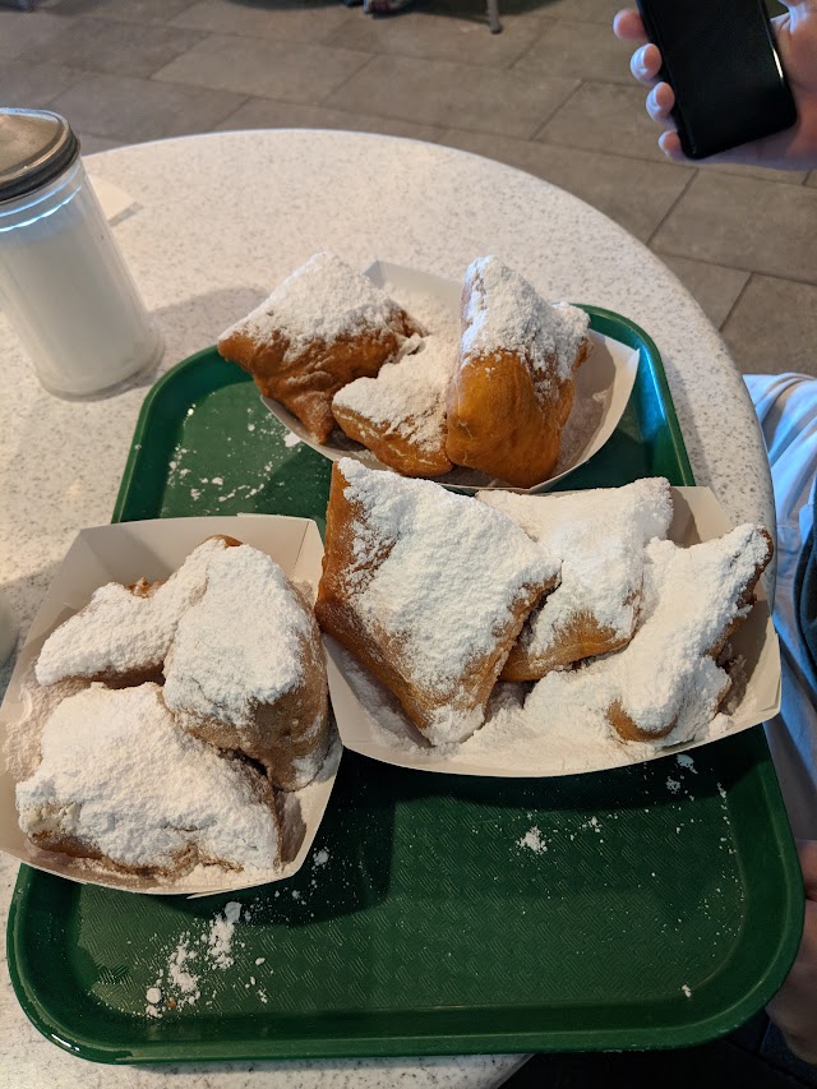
Operator: Determine the length of the white paper liner seen at (592, 752).
a. 17.0 cm
b. 9.9 cm
c. 29.0 cm
d. 49.6 cm
Robot: a
Operator: What would you say the width of the green plastic tray seen at (435, 850) is?
a. 127.7 cm
b. 61.2 cm
c. 29.3 cm
Robot: c
Operator: Determine whether the white paper liner seen at (592, 752) is narrower than 5.6 cm.
a. No
b. Yes
Robot: a
